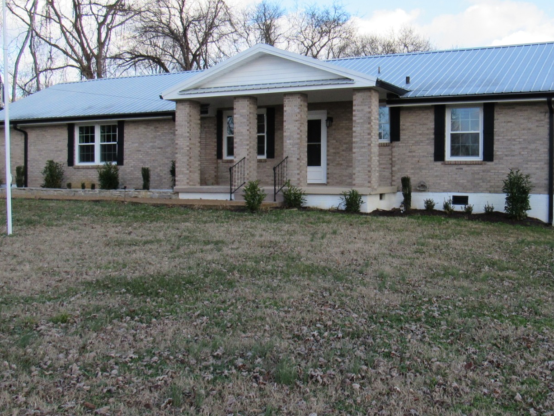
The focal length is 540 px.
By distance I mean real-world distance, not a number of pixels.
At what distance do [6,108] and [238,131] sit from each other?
19.9 feet

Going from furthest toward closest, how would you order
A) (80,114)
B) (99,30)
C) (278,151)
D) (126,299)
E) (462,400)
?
(99,30), (80,114), (278,151), (126,299), (462,400)

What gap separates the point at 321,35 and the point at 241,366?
37584 mm

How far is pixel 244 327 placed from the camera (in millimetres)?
5328

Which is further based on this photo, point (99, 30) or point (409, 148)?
point (99, 30)

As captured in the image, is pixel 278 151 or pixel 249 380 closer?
pixel 249 380

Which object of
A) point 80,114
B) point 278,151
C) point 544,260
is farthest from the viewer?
point 80,114

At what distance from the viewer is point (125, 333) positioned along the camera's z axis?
525 centimetres

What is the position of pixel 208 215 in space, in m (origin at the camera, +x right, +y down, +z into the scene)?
(-1.59, 0.17, 13.33)

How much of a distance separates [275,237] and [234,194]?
5275mm

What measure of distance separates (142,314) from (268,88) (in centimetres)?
987

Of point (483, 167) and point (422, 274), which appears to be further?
point (483, 167)

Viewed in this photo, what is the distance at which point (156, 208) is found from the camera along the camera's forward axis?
14796 millimetres

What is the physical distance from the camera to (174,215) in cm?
1340

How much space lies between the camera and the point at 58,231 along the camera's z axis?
11118 millimetres

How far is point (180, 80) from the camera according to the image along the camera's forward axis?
21326 millimetres

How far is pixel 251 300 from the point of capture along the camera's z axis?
6.22 m

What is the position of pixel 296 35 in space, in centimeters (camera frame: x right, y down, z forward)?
(148, -1284, 3952)

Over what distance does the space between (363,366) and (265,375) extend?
2.56ft

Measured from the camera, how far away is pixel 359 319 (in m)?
5.49

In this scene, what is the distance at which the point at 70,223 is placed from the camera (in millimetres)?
12210

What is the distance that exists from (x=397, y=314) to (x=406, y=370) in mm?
1434

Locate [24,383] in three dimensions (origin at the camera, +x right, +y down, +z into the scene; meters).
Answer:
(-1.79, 1.25, 4.24)
